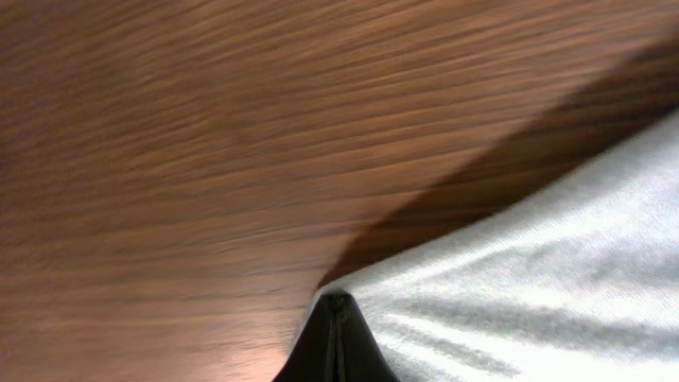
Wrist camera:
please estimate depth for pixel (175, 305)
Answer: 11.4 cm
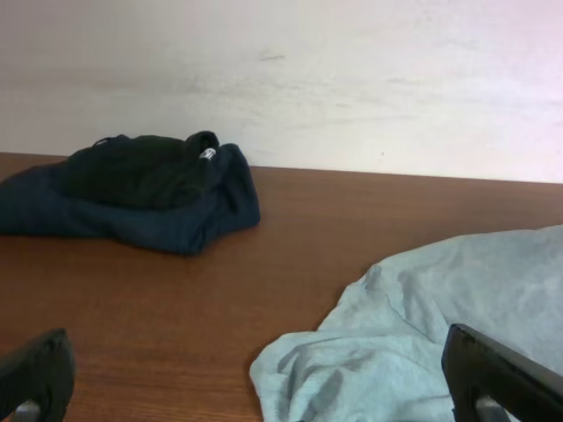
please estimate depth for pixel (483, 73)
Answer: 54.9 cm
